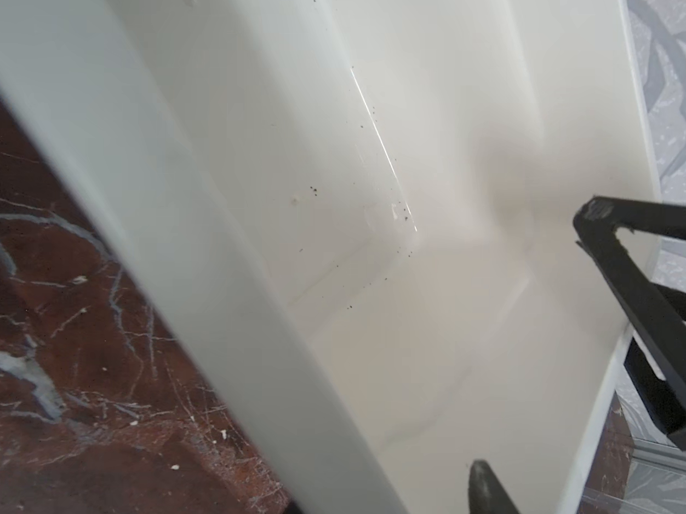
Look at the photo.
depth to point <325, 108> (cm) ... 26.2
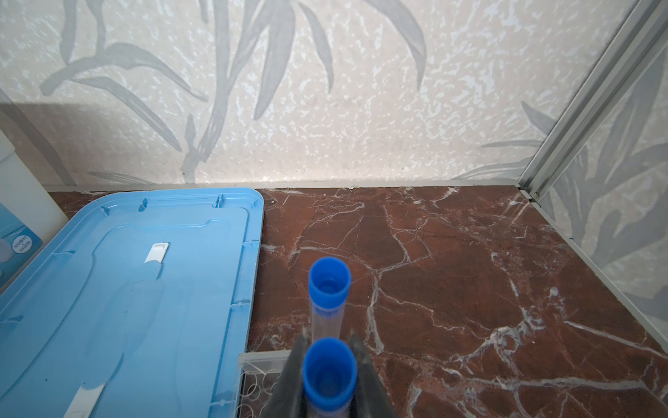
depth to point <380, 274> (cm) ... 27.5
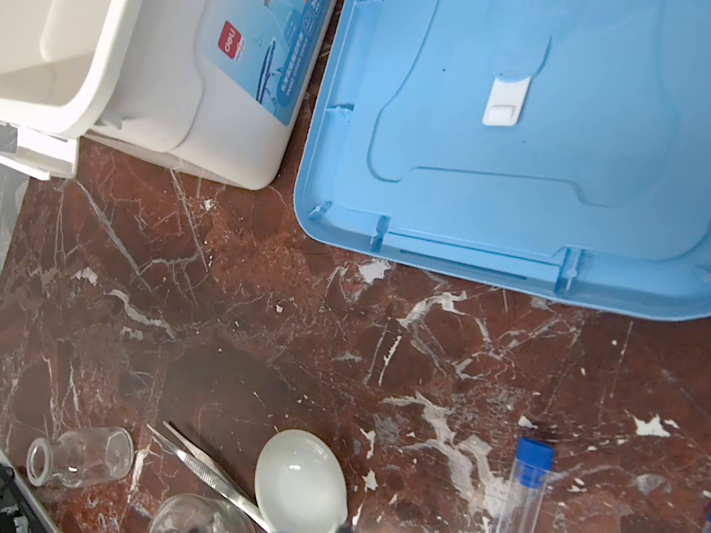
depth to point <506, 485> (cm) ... 25.3
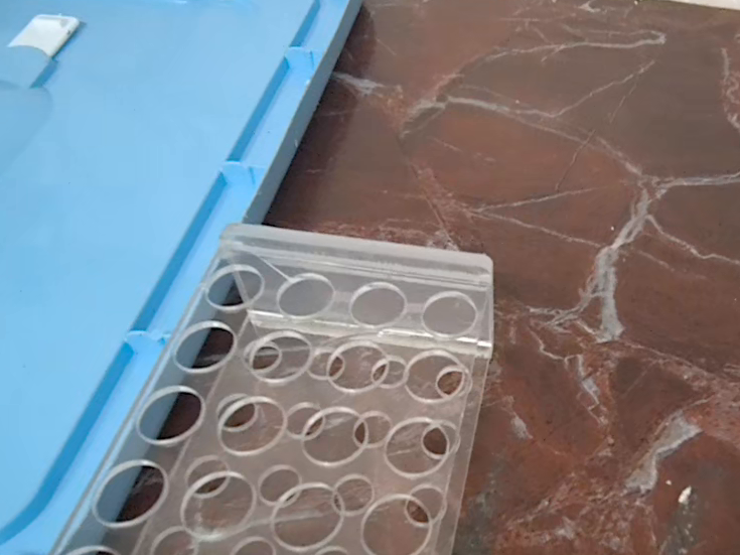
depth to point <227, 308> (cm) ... 22.2
